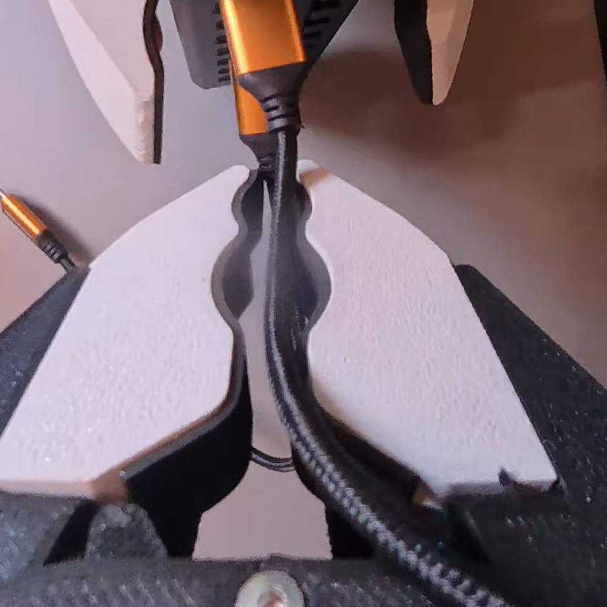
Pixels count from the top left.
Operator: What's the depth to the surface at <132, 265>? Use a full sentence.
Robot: The range from the camera to the surface at <132, 265> is 9.4 cm.
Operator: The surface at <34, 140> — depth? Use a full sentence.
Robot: The distance between the lens and the surface at <34, 140> is 22.4 cm.
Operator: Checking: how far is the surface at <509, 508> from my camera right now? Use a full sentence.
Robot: Looking through the camera, the surface at <509, 508> is about 6.7 cm away.
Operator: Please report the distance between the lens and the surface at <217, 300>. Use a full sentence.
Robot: The camera is separated from the surface at <217, 300> by 8.9 cm.
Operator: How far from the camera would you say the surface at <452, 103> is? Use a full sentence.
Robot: The range from the camera to the surface at <452, 103> is 24.1 cm.
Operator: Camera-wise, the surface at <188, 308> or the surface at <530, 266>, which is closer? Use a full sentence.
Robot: Looking at the surface at <188, 308> and the surface at <530, 266>, what sits nearer the lens is the surface at <188, 308>.
